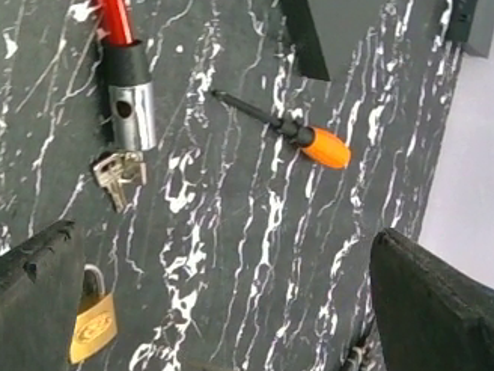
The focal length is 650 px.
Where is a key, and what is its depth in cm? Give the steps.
Location: (119, 171)
Edges: (105, 189), (144, 161)
Size in the image = sqrt((144 - 105)^2 + (189 - 161)^2) = 48 px
Actual size ≈ 3.0 cm
Depth = focal length * actual size / size in the image = 650 * 3.0 / 48 = 40.6 cm
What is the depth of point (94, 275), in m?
0.385
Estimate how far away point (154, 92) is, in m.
0.400
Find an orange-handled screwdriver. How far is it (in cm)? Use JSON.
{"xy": [309, 137], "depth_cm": 53.6}
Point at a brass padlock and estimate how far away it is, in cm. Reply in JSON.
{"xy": [97, 311], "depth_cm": 38.1}
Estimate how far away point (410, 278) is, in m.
0.114
